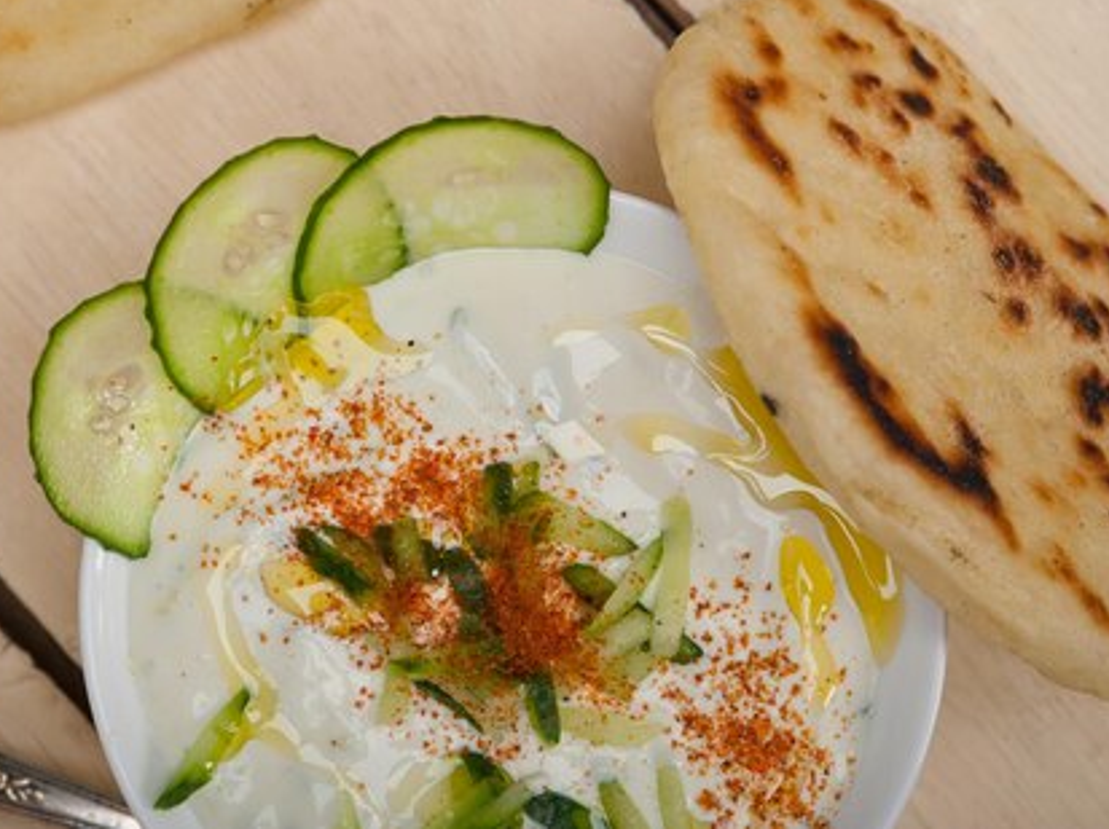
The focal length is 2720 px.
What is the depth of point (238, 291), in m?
0.413
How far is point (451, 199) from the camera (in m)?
0.411
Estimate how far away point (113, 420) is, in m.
0.412
